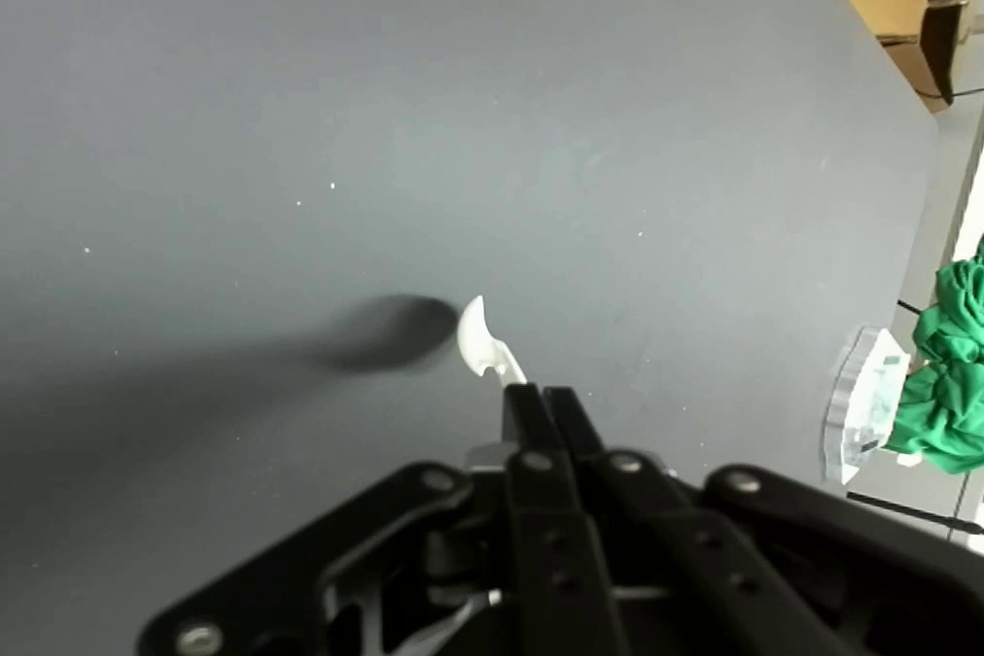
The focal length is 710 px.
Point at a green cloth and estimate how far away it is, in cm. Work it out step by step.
Position in the image: (975, 359)
Opposite edges: (959, 260), (959, 473)
Apparent size = 473 - 260 = 213 px
Actual size ≈ 46.3 cm
Distance = focal length · actual size / apparent size = 710 · 46.3 / 213 = 154.3 cm
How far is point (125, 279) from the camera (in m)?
0.205
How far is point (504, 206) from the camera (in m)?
0.320
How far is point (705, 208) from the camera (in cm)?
46.8
